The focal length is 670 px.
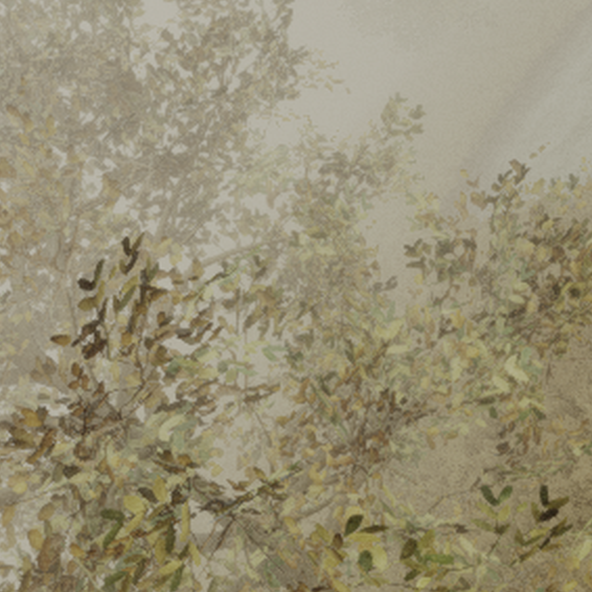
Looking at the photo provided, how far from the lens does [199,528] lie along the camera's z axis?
18.7 metres

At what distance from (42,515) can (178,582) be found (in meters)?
1.63

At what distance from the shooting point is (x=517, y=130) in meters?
21.6

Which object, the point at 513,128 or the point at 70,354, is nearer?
the point at 70,354

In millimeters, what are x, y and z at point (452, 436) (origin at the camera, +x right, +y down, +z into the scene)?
(1167, 1055, 5555)

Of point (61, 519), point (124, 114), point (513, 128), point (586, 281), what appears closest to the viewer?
point (61, 519)

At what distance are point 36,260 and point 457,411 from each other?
16.2 feet

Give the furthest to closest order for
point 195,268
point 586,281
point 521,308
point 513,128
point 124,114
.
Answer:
point 513,128 > point 124,114 > point 521,308 > point 586,281 > point 195,268

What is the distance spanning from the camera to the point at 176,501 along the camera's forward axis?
3262 millimetres

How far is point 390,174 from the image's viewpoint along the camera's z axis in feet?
35.9

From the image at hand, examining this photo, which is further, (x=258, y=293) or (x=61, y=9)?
(x=61, y=9)

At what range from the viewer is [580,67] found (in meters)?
21.1

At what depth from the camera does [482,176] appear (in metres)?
21.3

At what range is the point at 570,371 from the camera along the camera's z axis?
432 inches

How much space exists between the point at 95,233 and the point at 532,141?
53.0ft

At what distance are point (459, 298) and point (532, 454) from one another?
485 centimetres

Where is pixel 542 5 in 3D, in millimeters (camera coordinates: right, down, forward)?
(9493, -11570, 26928)

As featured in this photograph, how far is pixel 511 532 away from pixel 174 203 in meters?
6.54

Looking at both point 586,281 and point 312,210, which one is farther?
point 312,210

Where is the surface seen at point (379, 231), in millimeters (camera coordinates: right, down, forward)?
(2807, -2445, 24455)

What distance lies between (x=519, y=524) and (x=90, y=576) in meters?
7.53

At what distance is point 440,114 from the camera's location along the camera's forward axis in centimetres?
2894

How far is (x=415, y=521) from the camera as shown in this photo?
813 centimetres
